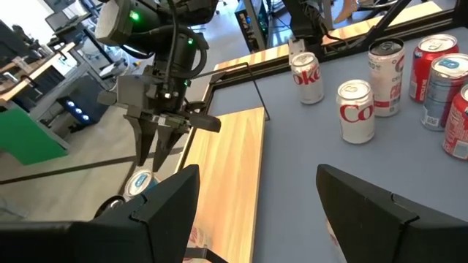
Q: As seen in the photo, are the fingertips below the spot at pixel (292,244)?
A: No.
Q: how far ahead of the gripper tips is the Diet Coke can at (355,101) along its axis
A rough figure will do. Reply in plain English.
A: That'd be 318mm.
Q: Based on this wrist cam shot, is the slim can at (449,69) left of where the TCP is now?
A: No
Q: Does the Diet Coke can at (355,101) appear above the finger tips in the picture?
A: Yes.
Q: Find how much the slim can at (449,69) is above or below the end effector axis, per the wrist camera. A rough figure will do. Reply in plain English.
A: 24mm up relative to the gripper axis.
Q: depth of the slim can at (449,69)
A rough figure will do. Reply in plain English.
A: Approximately 368mm.
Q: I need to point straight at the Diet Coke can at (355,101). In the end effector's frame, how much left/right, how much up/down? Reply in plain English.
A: It's 200mm right and 33mm down.
